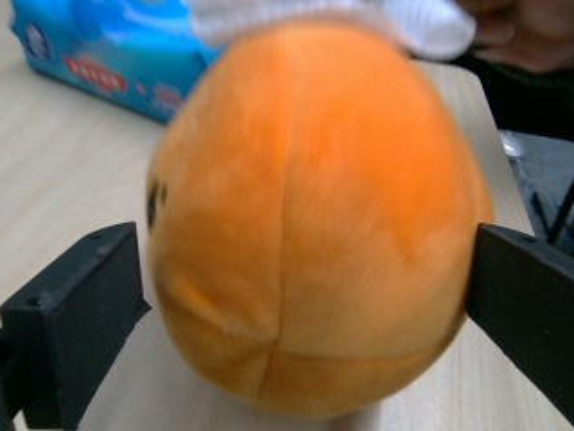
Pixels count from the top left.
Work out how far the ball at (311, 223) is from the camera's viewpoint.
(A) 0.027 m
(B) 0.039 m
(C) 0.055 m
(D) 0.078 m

(D)

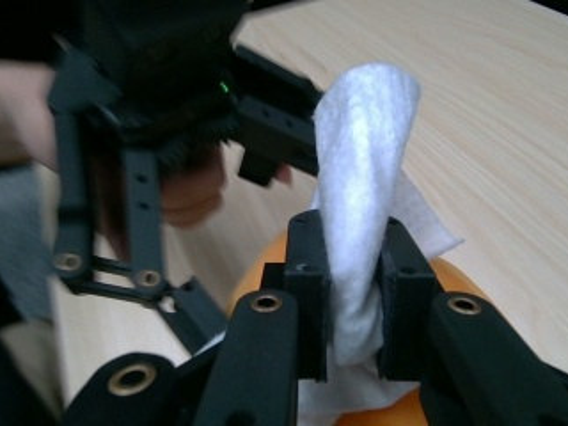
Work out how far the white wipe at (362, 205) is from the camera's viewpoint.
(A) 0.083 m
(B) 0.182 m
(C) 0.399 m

(A)

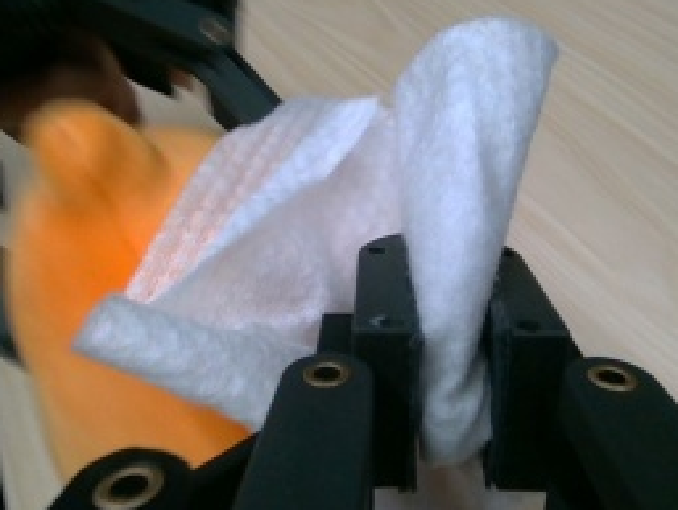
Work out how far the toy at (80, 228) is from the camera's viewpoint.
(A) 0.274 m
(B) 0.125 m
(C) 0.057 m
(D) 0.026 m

(B)

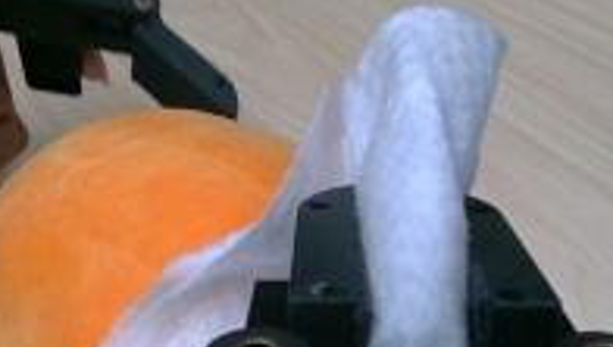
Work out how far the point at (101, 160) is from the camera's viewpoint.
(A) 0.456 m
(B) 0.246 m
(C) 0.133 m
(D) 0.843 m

(C)

